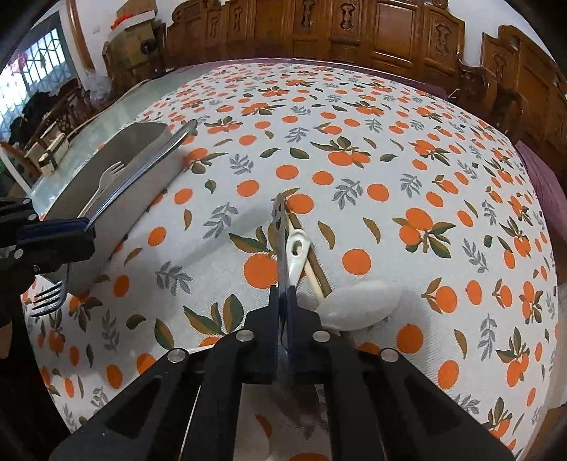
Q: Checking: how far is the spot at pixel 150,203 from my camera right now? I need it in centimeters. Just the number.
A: 20.0
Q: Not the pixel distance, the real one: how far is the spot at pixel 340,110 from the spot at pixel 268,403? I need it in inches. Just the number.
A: 13.5
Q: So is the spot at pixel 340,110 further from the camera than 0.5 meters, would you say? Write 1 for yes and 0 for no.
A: 0
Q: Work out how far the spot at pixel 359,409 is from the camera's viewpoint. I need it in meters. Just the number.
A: 0.044
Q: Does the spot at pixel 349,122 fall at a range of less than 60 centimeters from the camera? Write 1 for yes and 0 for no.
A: 1
